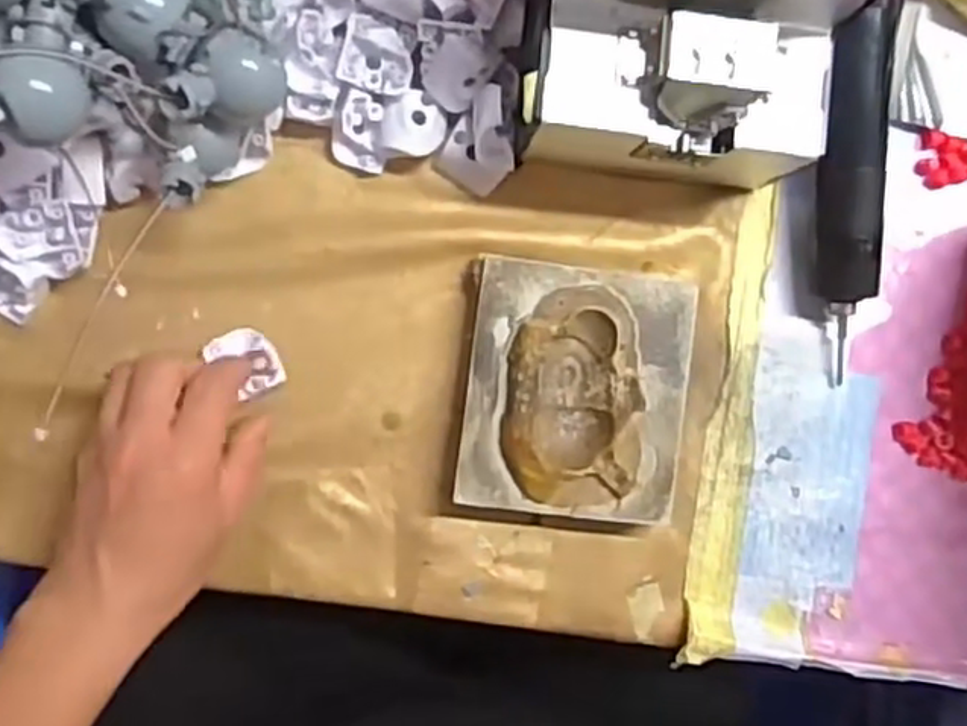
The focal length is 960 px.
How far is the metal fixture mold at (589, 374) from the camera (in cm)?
44.9
